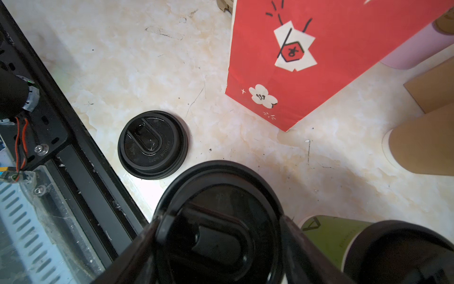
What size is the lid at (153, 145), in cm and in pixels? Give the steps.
True size ~ 8.5 cm
Edges: (118, 145), (187, 145)
Size in pixels = 187 - 118 = 69 px
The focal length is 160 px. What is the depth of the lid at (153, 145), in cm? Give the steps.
Depth = focal length * true size / size in pixels = 160 * 8.5 / 69 = 19.7 cm
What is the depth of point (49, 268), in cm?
18.9
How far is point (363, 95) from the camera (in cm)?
25.6
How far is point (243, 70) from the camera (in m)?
0.176
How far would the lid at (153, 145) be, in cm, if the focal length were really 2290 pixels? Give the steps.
Depth = focal length * true size / size in pixels = 2290 * 8.5 / 69 = 282.1 cm
